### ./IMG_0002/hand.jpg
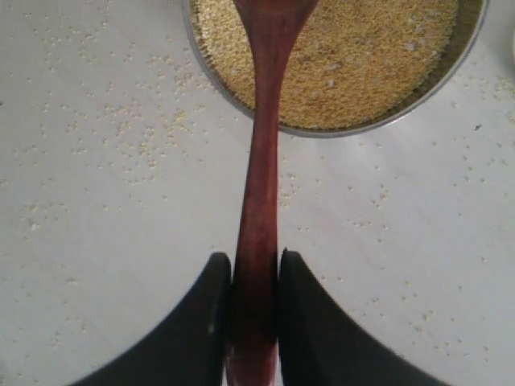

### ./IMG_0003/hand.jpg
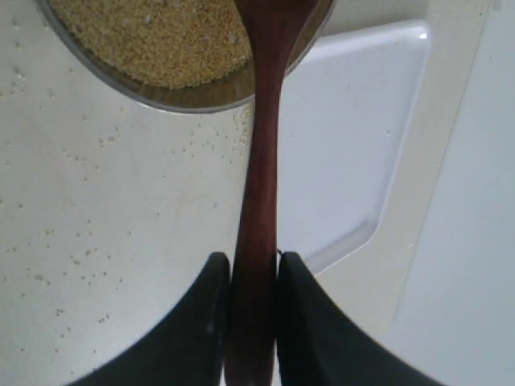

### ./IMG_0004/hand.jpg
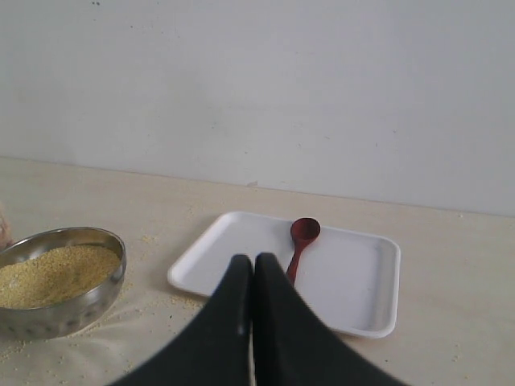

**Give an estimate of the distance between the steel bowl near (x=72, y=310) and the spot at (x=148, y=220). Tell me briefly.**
Close to 10.8 inches.

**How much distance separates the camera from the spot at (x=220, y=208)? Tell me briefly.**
Somewhere near 26.3 inches.

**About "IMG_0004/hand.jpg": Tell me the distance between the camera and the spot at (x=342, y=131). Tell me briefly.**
Approximately 25.7 inches.

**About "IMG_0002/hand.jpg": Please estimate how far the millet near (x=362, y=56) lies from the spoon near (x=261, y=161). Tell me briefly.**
Looks like 4.8 inches.

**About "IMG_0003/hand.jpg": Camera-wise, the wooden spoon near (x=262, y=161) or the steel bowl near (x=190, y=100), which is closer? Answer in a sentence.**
Pretty sure it's the wooden spoon.

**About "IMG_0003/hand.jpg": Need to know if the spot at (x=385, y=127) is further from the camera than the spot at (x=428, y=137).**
no

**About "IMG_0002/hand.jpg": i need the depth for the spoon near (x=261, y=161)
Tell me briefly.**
Approximately 4.5 inches.

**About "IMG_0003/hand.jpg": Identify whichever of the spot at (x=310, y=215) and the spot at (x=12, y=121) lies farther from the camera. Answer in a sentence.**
The spot at (x=310, y=215), it's more distant.

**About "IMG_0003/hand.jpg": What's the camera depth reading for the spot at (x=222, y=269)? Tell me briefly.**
Around 4.0 inches.

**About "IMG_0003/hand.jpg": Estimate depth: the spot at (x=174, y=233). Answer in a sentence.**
I'd say 11.5 inches.

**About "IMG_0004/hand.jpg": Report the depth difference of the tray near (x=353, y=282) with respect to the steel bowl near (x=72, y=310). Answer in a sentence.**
The gap is 4.8 inches.

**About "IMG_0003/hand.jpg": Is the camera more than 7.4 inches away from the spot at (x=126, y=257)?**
yes

